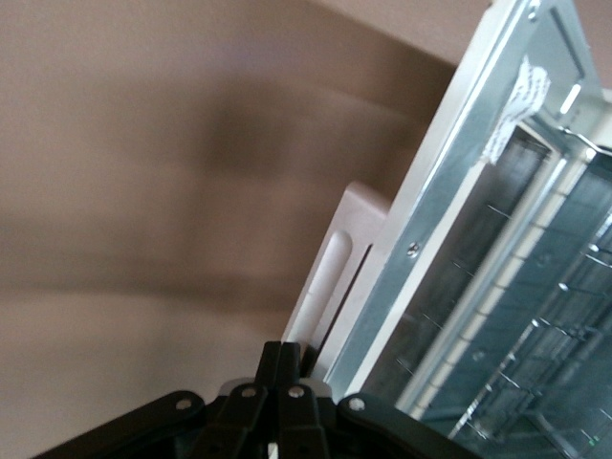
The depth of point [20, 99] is 5.8 inches.
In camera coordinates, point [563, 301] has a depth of 10.6 inches.
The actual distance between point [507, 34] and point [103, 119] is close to 6.2 inches.
